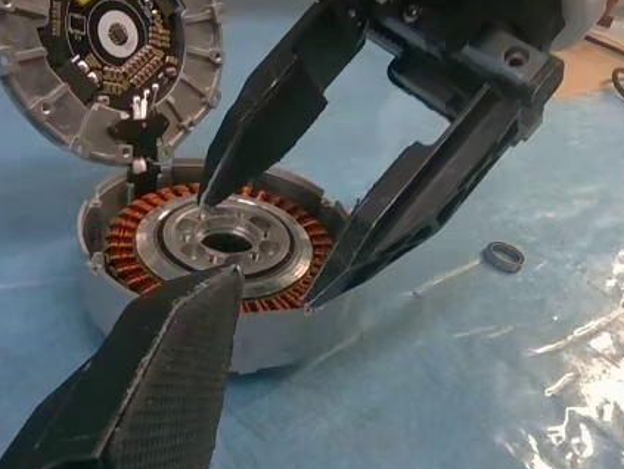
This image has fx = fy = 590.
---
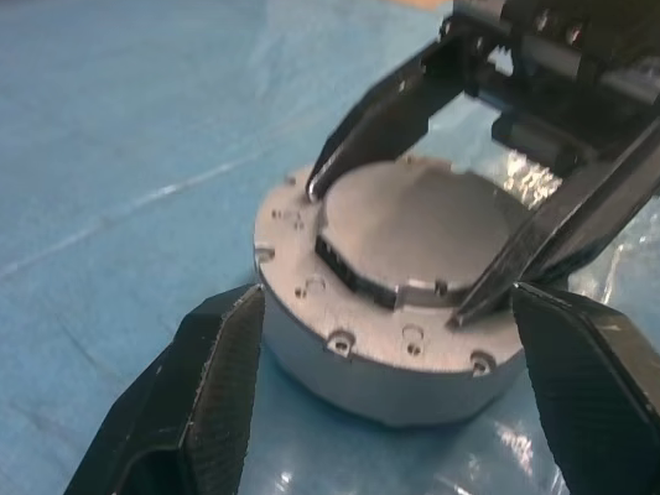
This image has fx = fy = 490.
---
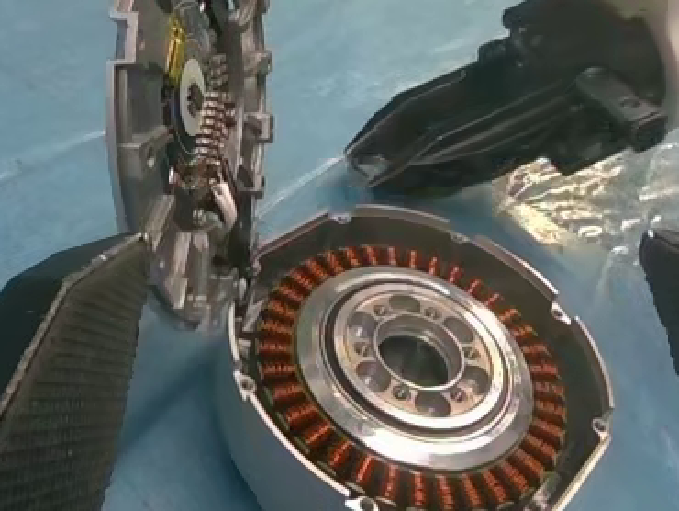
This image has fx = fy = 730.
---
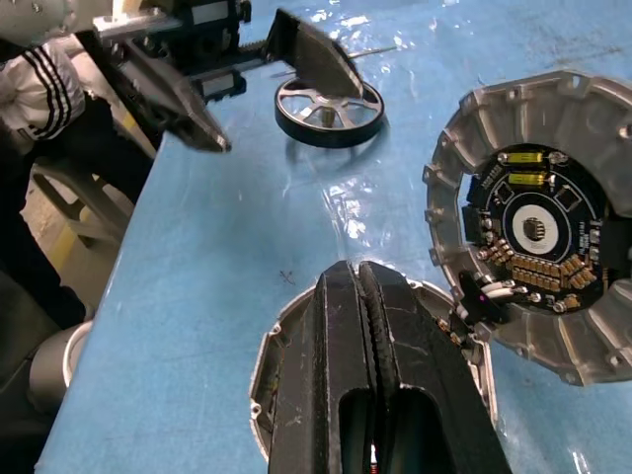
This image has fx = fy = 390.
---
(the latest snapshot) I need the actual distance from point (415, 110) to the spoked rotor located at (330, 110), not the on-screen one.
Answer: about 0.071 m
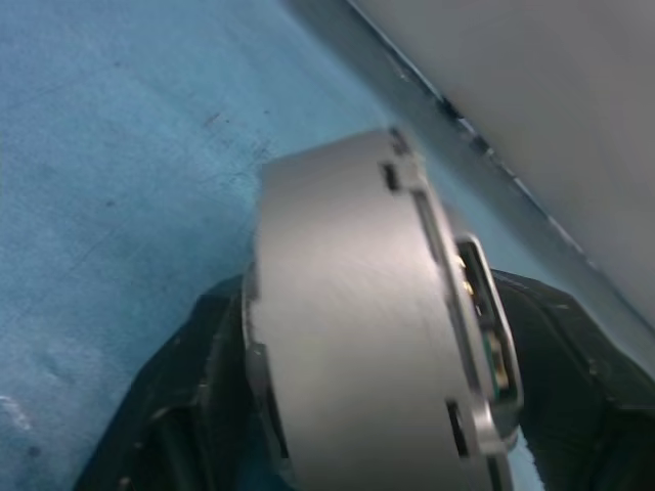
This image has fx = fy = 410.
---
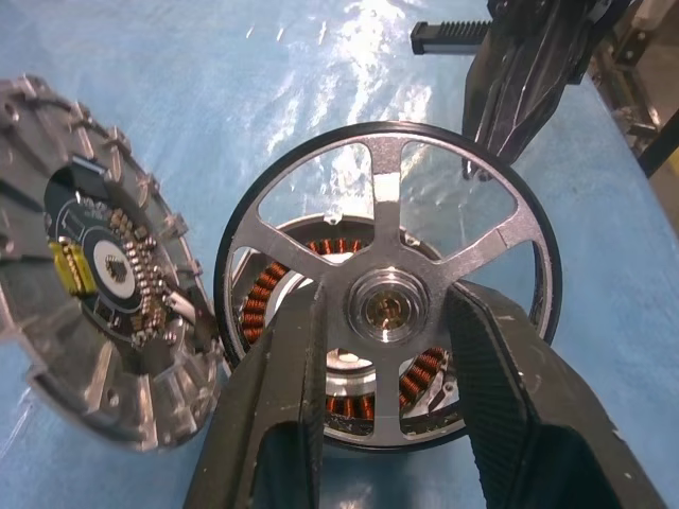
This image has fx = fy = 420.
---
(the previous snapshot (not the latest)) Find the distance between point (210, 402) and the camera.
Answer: about 0.063 m
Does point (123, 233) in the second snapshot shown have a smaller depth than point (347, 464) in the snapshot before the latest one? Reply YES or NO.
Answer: NO
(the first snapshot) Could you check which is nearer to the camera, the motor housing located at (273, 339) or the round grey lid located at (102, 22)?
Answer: the motor housing
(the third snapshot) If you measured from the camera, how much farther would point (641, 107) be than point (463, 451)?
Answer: about 0.065 m
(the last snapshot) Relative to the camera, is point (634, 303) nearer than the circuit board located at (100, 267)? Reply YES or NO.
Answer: NO
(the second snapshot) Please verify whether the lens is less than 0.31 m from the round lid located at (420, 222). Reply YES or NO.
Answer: YES
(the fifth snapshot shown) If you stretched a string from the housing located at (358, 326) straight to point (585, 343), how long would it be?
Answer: about 0.038 m
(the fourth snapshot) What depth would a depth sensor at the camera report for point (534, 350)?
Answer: about 0.132 m
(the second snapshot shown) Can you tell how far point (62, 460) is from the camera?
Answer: about 0.126 m
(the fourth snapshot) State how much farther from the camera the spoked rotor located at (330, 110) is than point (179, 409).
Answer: about 0.115 m
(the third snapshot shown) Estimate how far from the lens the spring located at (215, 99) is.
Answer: about 0.160 m
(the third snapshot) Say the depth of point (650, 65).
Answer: about 0.229 m
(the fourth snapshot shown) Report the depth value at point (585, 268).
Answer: about 0.112 m
